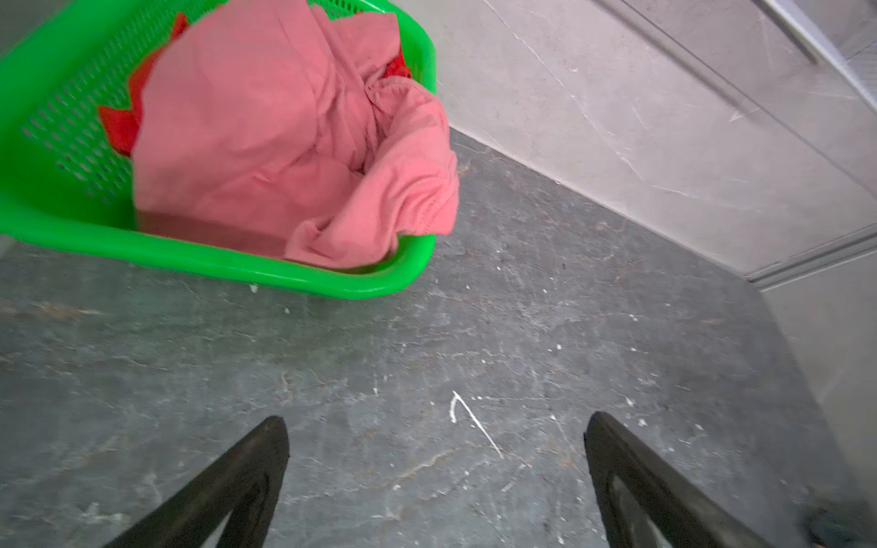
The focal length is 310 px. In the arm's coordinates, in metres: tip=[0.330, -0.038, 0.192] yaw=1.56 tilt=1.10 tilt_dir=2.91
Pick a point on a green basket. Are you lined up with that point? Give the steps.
Green basket: at (213, 264)
Going straight down, the gripper lands at: (340, 468)
Offset right in the image: about -0.099 m
Offset up in the image: about 0.085 m
Image right, in the arm's axes = (cos(yaw), sin(yaw)) = (cos(1.56), sin(1.56)) = (0.011, 1.000)
Image up, in the arm's axes = (-sin(yaw), cos(yaw)) = (-1.000, 0.011)
Move = offset right * image right + offset up * image up = -0.099 * (0.011, 1.000) + 0.085 * (-1.000, 0.011) = (-0.086, -0.098) m
Target = tip + move = (0.330, -0.038) + (-0.086, -0.098) = (0.244, -0.136) m
Distance to move = sqrt((-0.086)^2 + (-0.098)^2) = 0.130 m
Lined up (within 0.02 m)? 0.130 >= 0.02, so no
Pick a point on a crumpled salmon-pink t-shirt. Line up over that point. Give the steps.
Crumpled salmon-pink t-shirt: at (283, 143)
Going straight down, the gripper lands at: (340, 468)
Offset right in the image: about -0.098 m
Offset up in the image: about 0.230 m
Image right, in the arm's axes = (cos(yaw), sin(yaw)) = (cos(1.56), sin(1.56)) = (0.011, 1.000)
Image up, in the arm's axes = (-sin(yaw), cos(yaw)) = (-1.000, 0.011)
Move = offset right * image right + offset up * image up = -0.098 * (0.011, 1.000) + 0.230 * (-1.000, 0.011) = (-0.231, -0.095) m
Target = tip + move = (0.330, -0.038) + (-0.231, -0.095) = (0.099, -0.133) m
Distance to move = sqrt((-0.231)^2 + (-0.095)^2) = 0.250 m
Lined up before moving (within 0.02 m)? 0.250 >= 0.02, so no
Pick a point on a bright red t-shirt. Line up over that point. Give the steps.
Bright red t-shirt: at (121, 126)
Going straight down, the gripper lands at: (340, 468)
Offset right in the image: about -0.195 m
Offset up in the image: about 0.188 m
Image right, in the arm's axes = (cos(yaw), sin(yaw)) = (cos(1.56), sin(1.56)) = (0.011, 1.000)
Image up, in the arm's axes = (-sin(yaw), cos(yaw)) = (-1.000, 0.011)
Move = offset right * image right + offset up * image up = -0.195 * (0.011, 1.000) + 0.188 * (-1.000, 0.011) = (-0.190, -0.193) m
Target = tip + move = (0.330, -0.038) + (-0.190, -0.193) = (0.140, -0.231) m
Distance to move = sqrt((-0.190)^2 + (-0.193)^2) = 0.271 m
Lined up before moving (within 0.02 m)? 0.271 >= 0.02, so no
